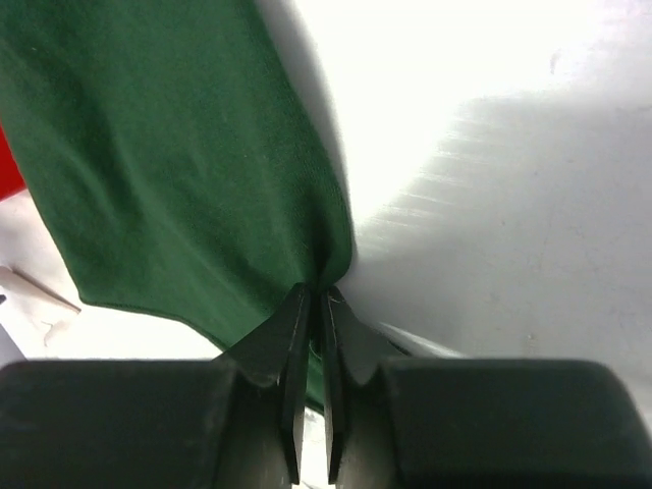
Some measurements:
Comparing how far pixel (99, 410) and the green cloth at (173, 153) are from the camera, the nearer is pixel (99, 410).
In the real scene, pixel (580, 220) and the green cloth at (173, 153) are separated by 133 millimeters, point to point.
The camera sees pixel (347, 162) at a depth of 113 millimeters.
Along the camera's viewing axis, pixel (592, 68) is 74 millimeters out.
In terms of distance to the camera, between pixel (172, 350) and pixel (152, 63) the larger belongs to pixel (172, 350).
